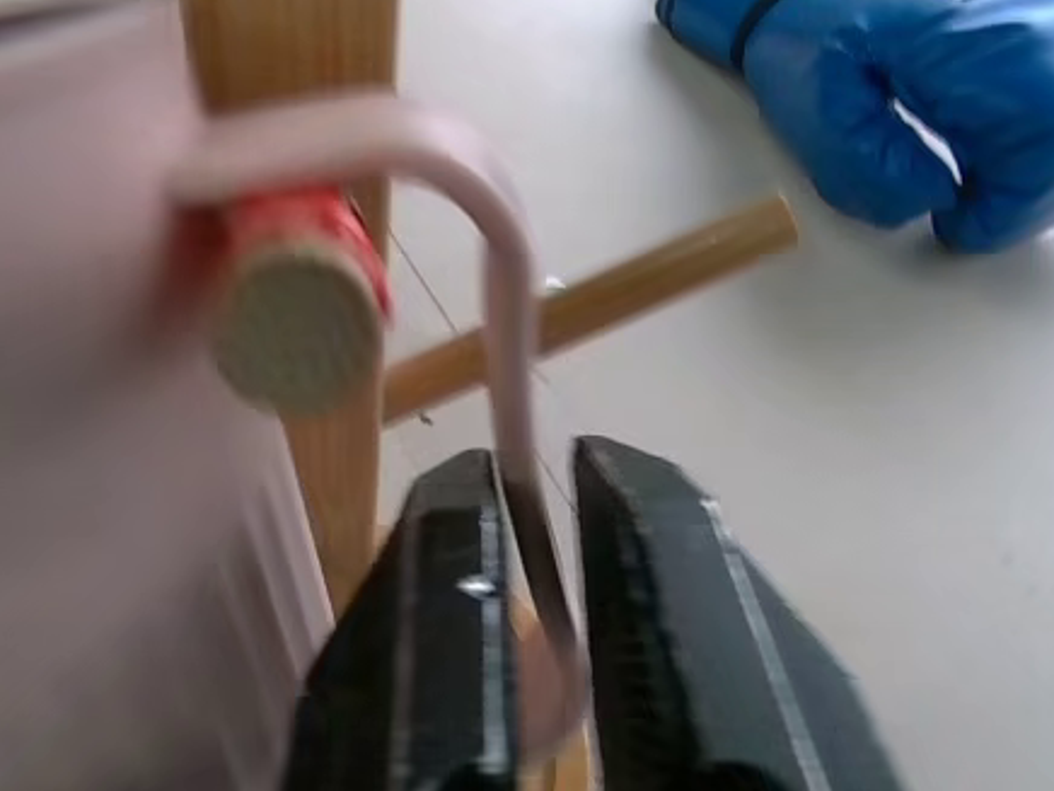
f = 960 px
The width across the red-tipped peg works out to 1.4 centimetres.
The red-tipped peg lies at roughly 7.2 centimetres from the camera.
